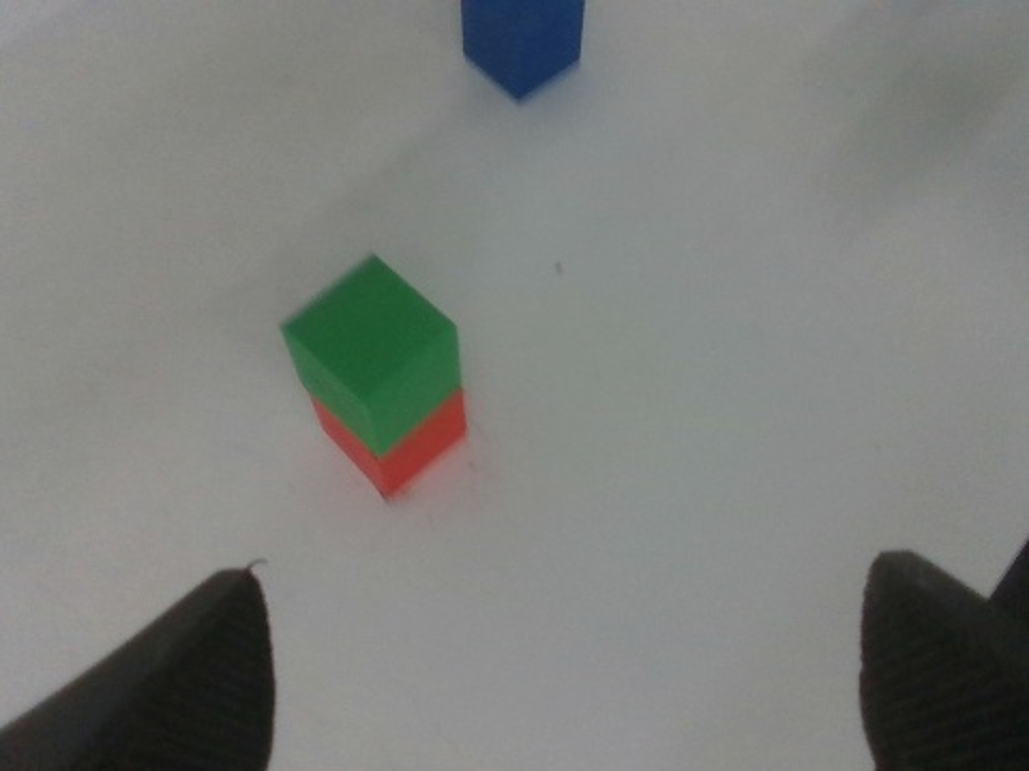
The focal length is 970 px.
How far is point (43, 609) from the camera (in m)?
0.429
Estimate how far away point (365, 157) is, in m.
0.548
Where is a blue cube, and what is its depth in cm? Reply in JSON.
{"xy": [524, 33], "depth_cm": 52.6}
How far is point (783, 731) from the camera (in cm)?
40.8
